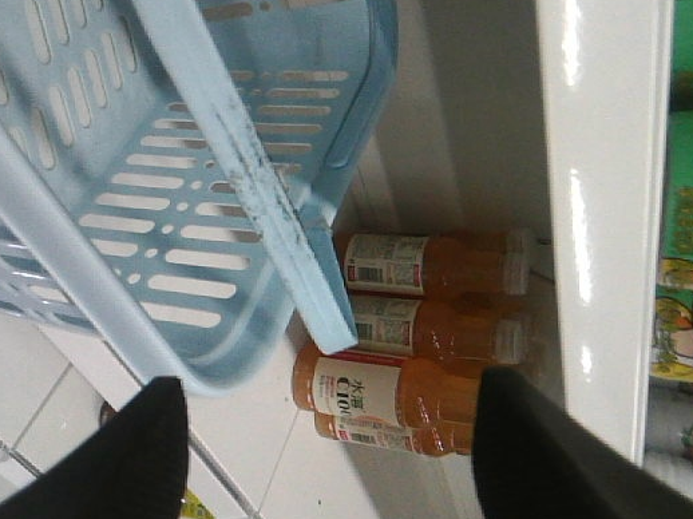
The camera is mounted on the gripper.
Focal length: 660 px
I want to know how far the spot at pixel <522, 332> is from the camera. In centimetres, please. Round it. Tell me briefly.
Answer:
63 cm or so.
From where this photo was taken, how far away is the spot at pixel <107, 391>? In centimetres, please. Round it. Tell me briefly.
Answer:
About 47 cm from the camera.
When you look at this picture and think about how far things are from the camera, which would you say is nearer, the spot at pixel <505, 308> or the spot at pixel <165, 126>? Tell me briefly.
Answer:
the spot at pixel <165, 126>
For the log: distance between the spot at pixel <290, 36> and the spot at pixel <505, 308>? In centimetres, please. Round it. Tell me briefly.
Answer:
It comes to 36 cm.
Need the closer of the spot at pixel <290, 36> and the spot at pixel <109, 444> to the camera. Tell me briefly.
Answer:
Going with the spot at pixel <109, 444>.
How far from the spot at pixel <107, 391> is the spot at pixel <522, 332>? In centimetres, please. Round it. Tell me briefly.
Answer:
Close to 37 cm.
